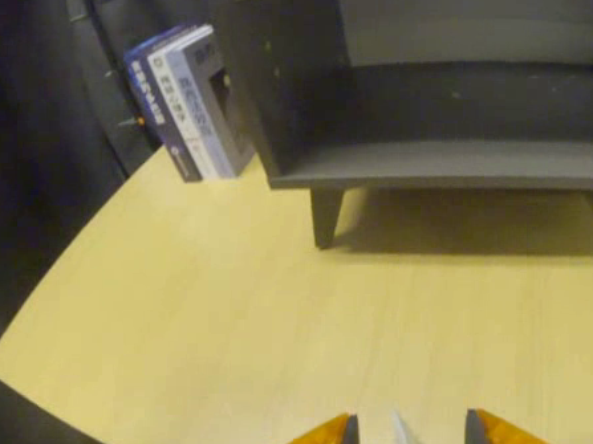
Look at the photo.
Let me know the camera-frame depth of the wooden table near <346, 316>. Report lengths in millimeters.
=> Roughly 425 millimeters.
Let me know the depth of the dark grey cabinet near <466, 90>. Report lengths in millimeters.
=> Roughly 519 millimeters.
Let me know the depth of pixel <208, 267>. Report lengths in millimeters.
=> Roughly 533 millimeters.
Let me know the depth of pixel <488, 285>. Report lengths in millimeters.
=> Roughly 397 millimeters.
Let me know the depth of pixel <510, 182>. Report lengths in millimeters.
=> Roughly 368 millimeters.
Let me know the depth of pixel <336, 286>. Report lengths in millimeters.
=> Roughly 454 millimeters.
